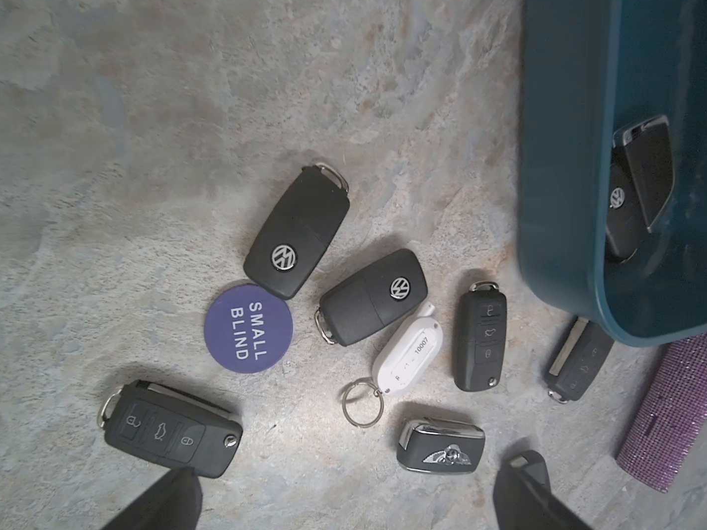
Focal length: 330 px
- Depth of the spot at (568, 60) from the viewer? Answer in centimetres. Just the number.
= 18.0
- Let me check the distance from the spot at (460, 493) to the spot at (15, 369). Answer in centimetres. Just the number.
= 28.2
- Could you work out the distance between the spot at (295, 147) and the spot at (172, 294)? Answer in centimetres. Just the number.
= 9.5
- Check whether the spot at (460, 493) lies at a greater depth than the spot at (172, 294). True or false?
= True.
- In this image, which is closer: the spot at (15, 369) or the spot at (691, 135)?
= spot at (15, 369)
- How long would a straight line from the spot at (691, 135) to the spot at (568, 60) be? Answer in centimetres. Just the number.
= 15.7
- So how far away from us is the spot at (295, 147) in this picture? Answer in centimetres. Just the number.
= 18.0
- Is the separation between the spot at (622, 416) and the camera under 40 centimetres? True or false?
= True.
